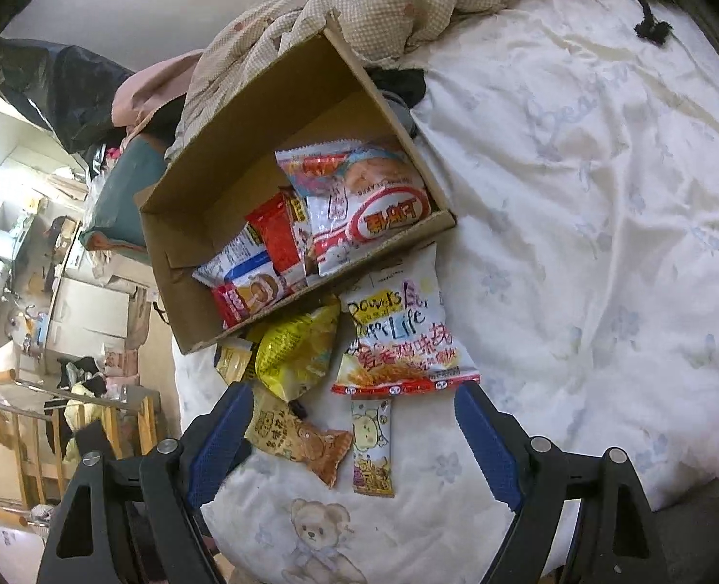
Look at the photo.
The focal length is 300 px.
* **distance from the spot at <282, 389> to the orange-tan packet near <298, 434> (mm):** 68
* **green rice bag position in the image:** Green rice bag not found.
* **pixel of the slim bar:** <372, 448>
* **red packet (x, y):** <278, 235>
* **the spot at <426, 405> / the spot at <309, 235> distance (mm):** 161
